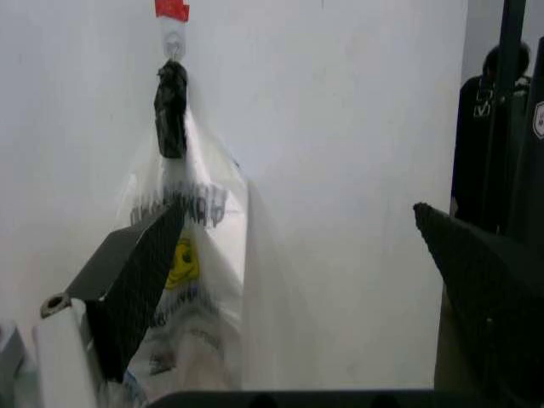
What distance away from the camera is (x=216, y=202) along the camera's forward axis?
1.585 feet

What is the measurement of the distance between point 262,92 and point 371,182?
0.783 ft

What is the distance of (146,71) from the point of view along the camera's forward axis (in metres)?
0.497

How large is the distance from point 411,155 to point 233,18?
14.66 inches

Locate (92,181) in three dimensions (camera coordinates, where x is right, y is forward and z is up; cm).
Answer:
(-34.7, 52.8, 3.3)

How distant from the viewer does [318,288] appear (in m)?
0.554

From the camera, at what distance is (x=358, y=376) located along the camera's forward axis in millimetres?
583

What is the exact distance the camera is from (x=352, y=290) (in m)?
0.554

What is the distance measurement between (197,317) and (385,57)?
51.0 centimetres

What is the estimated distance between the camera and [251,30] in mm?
486

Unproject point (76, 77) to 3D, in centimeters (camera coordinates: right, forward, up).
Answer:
(-36.0, 50.1, 17.3)

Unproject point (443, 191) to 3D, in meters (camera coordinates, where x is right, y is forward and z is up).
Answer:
(0.327, 0.529, 0.018)

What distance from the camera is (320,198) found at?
0.528m

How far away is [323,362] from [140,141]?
0.492 metres

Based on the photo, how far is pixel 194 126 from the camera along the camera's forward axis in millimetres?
493

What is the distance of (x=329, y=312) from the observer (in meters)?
0.561

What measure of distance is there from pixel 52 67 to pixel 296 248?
518mm

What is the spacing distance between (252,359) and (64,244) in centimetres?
42.1
